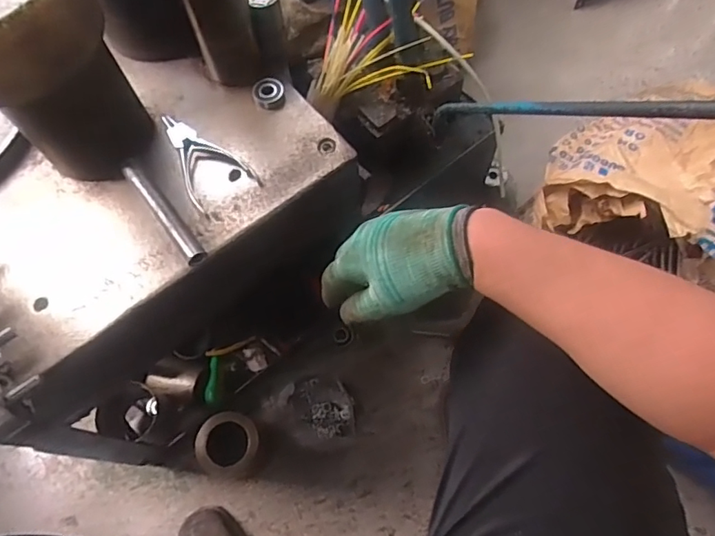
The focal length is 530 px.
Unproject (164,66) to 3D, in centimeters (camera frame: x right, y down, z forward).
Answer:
(-23.1, -24.1, 63.5)

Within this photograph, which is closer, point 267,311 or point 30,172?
point 30,172

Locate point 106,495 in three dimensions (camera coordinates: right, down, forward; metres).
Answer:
(-0.403, 0.365, 0.854)

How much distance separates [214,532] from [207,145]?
574 mm

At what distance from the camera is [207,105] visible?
2.007 ft

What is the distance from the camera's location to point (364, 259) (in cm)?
42.5

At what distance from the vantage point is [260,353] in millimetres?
930

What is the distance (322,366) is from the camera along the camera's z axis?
91.7 centimetres

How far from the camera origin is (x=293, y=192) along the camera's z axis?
555 mm

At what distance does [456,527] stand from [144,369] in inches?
23.49

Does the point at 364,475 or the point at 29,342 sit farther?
the point at 364,475

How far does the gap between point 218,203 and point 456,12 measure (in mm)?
787

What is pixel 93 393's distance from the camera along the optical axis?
0.59 meters

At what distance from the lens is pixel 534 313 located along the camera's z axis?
0.38 m

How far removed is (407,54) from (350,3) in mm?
99

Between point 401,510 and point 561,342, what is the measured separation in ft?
1.84

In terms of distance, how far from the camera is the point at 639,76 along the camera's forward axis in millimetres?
1196

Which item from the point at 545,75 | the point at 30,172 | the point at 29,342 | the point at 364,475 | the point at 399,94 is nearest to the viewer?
the point at 29,342

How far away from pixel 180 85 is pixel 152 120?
0.06 meters

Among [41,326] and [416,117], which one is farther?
[416,117]

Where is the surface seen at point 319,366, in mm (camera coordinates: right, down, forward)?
(-66, 171, 918)

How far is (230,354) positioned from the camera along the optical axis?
930mm

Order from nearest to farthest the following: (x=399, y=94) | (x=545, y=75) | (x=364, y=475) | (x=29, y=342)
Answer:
(x=29, y=342)
(x=399, y=94)
(x=364, y=475)
(x=545, y=75)
